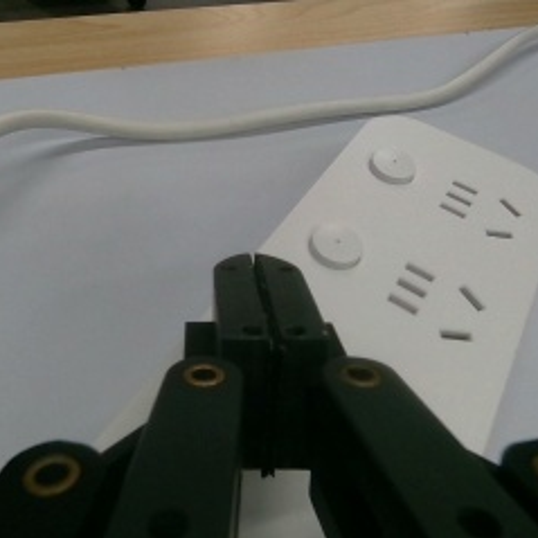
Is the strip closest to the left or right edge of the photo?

Right

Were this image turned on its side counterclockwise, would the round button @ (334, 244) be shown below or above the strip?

Below

